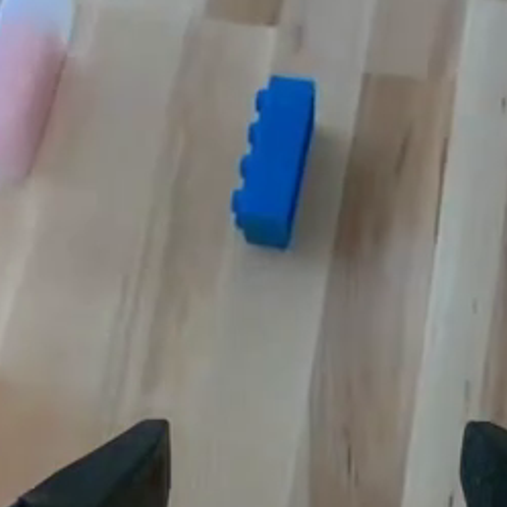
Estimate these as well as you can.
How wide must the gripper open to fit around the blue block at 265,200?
Probably around 2.5 cm.
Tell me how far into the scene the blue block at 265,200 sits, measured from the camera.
Its depth is about 26.6 cm.
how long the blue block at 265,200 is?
I'd put the blue block at 265,200 at 7.0 cm.
